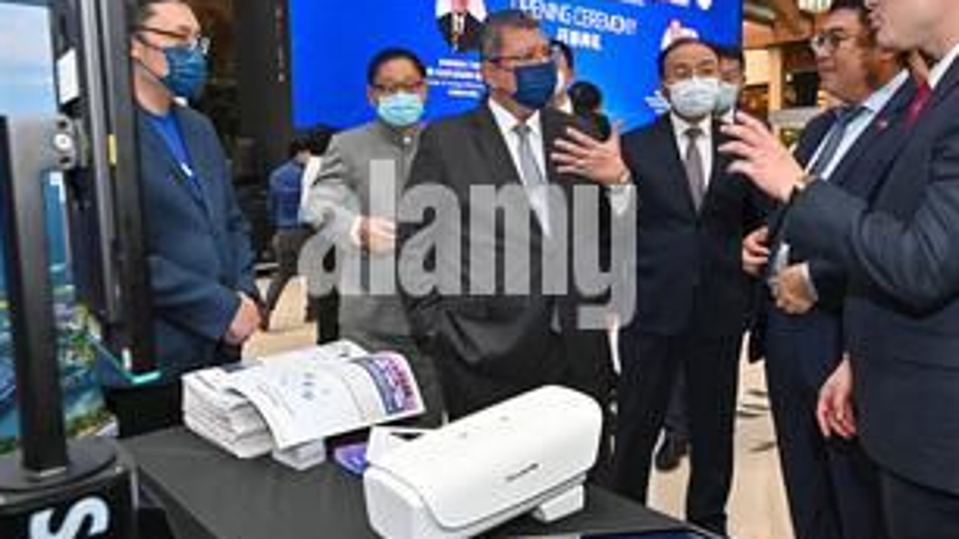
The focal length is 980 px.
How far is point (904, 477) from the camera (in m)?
1.58
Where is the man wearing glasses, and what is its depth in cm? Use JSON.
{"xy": [954, 261], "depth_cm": 140.4}
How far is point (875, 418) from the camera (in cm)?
162.8
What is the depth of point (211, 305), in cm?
212.2
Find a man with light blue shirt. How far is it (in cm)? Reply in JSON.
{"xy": [816, 308], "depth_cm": 221.4}
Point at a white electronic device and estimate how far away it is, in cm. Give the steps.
Pixel: (481, 471)
Edge pixels: (368, 509), (600, 427)
Size in pixels = sqrt((600 - 368)^2 + (509 - 427)^2) = 246 px
True size ≈ 32.2 cm
Distance = focal length * true size / size in pixels = 980 * 32.2 / 246 = 128.3 cm
